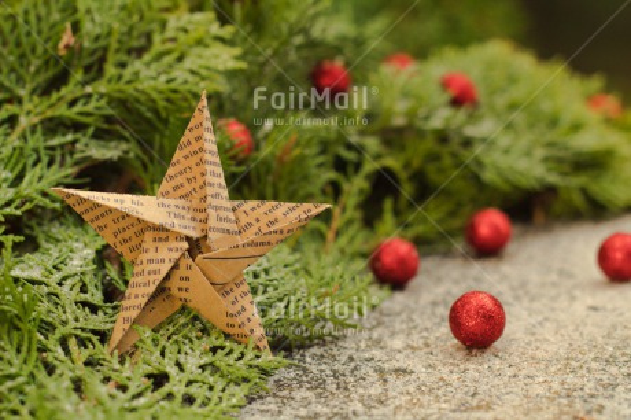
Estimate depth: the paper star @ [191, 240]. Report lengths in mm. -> Roughly 368 mm.
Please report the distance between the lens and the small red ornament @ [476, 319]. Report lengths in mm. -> Roughly 386 mm.
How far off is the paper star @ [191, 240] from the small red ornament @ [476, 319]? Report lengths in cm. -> Roughly 10.6 cm.
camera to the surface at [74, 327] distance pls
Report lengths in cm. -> Roughly 36.6 cm.
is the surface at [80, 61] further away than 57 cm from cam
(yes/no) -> No.
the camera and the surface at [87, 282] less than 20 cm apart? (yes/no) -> No.
